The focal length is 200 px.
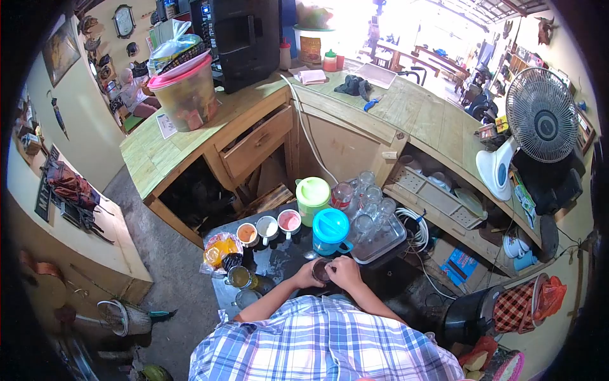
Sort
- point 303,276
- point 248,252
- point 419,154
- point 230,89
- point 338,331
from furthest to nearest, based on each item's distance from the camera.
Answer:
1. point 419,154
2. point 230,89
3. point 248,252
4. point 303,276
5. point 338,331

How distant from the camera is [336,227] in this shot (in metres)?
0.562

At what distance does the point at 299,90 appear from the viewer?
843mm

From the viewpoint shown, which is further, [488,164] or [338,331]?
[488,164]

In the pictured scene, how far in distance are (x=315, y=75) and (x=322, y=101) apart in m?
0.148

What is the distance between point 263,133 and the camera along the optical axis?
32.59 inches

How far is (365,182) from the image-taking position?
2.510ft

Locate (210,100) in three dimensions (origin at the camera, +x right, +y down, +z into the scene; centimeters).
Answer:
(-37.7, -32.9, 63.4)

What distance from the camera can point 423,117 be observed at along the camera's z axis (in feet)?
2.441

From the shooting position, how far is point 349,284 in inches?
18.33

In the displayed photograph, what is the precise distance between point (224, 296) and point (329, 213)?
0.509 meters

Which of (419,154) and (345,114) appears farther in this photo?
(419,154)

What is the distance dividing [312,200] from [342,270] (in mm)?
233

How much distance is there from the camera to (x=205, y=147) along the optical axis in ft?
2.108

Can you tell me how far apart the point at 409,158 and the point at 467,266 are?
1030mm

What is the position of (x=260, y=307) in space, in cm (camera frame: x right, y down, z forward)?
(-12.4, 31.5, 42.4)

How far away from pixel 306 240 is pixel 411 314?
4.267 ft

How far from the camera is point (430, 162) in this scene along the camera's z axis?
2.924ft

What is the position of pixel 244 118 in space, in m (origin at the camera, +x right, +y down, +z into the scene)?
(-0.257, -0.271, 0.728)

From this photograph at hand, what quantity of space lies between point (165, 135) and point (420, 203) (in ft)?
4.036

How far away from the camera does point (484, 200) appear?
0.755 metres

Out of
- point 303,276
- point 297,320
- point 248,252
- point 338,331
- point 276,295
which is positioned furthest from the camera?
point 248,252
